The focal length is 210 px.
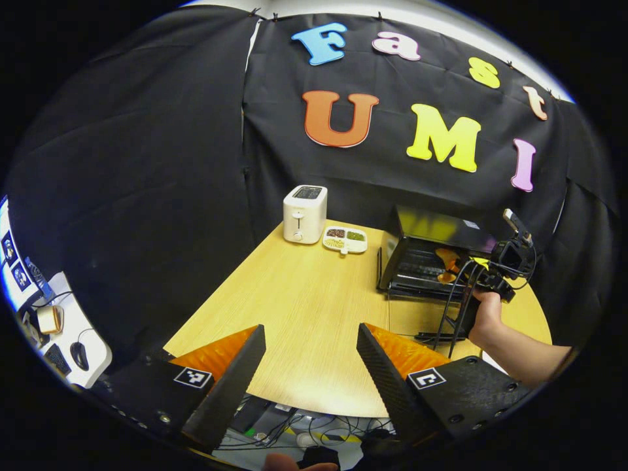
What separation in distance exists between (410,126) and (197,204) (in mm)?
901

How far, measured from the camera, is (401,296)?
47.1 cm

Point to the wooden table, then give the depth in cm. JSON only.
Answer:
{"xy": [299, 307], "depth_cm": 43.6}

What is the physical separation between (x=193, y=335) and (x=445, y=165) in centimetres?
103.3

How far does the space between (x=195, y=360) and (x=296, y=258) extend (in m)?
0.52

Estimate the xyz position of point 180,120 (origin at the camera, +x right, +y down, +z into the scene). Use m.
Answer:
(-0.439, -0.432, 0.481)

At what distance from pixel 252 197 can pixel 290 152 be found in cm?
29.7

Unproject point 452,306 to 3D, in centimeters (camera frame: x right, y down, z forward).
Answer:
(36.8, 21.1, 43.7)

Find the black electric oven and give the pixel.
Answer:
[423, 252]

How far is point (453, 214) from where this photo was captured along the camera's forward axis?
77.2 centimetres

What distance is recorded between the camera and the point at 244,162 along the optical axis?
825 mm

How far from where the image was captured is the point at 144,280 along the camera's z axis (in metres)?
0.55

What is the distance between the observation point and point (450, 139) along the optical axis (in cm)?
64.5

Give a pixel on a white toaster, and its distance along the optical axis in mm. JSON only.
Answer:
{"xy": [305, 214], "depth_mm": 611}

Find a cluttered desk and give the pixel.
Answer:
(57,333)

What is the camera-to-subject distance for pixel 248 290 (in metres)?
0.46

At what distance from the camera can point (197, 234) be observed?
0.73 meters

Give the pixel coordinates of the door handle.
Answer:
[433,337]

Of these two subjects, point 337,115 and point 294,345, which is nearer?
point 294,345

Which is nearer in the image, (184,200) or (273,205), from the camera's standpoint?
(184,200)

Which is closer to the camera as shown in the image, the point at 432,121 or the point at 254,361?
the point at 254,361

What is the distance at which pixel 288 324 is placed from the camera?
39.2 cm
